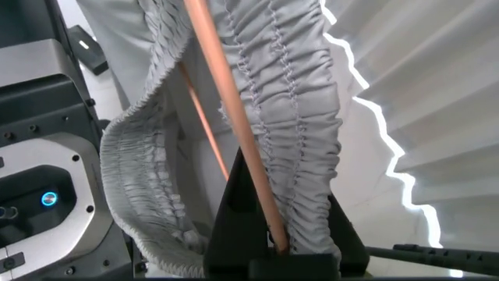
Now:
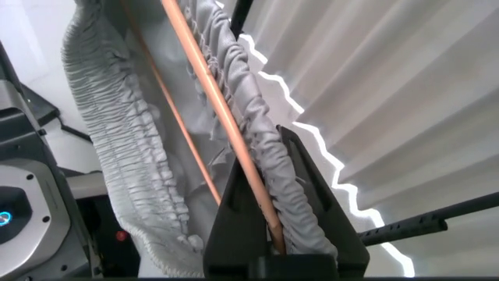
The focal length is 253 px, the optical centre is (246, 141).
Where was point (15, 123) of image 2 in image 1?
[62, 92]
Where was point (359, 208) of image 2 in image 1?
[413, 202]
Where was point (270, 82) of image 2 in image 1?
[335, 47]
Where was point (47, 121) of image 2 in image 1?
[101, 71]
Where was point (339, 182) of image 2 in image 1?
[396, 170]
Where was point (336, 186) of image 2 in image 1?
[391, 173]
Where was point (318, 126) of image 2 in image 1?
[382, 105]
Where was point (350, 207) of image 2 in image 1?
[403, 198]
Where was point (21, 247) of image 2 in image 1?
[65, 237]
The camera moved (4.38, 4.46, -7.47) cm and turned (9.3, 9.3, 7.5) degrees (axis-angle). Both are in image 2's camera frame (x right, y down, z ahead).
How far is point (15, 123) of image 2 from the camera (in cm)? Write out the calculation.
Same point in image 1: (62, 92)
Lens distortion: small
Without the rotation = (62, 92) rotated by (-9.3, -9.3, -7.5) degrees = (-10, 160)
Shift in y = 160 - 123 = 37 px
Pixels from centre = 160 - 141 = 19 px
Depth = (focal length · move down - pixels from centre · move ahead) / shift = (253 · 4.46 - 19 · (-7.47)) / 37 = (1128.38 - (-141.93)) / 37 = 1270.31 / 37 = 34.3 cm
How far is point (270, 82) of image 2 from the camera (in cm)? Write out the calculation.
Same point in image 1: (335, 47)
Lens distortion: small
Without the rotation = (335, 47) rotated by (-9.3, -9.3, -7.5) degrees = (279, 87)
Shift in x = 279 - 270 = 9 px, too small to triangulate
Estimated depth ≈ 160.7 cm
